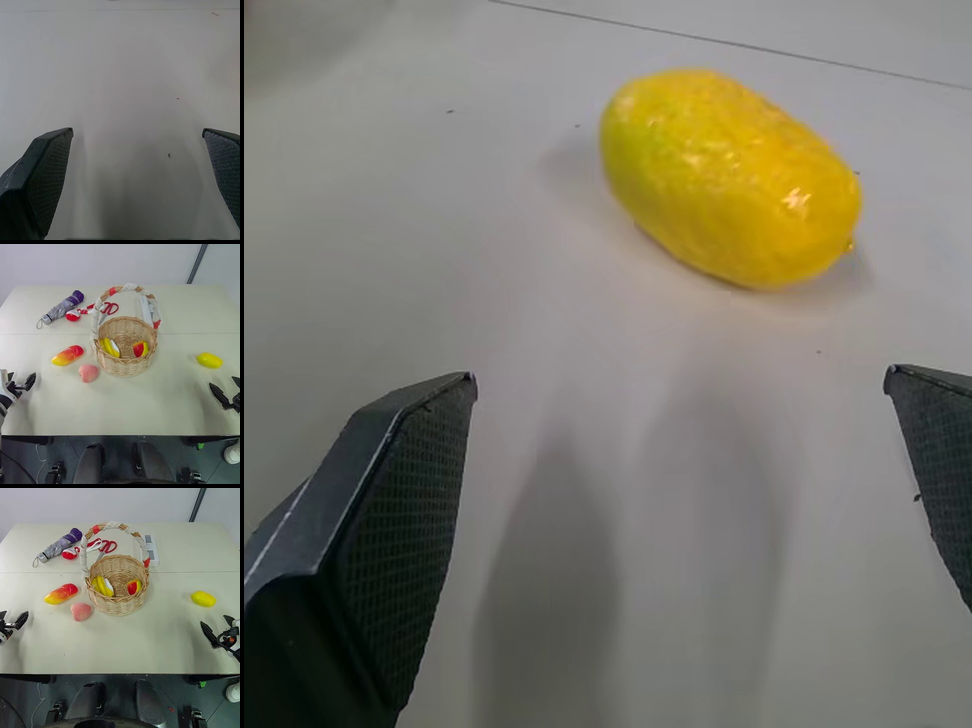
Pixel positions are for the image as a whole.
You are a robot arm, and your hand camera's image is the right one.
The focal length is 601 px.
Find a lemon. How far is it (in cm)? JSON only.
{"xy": [728, 178], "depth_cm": 14.7}
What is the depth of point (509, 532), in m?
0.114
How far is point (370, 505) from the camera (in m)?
0.062
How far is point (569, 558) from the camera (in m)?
0.112
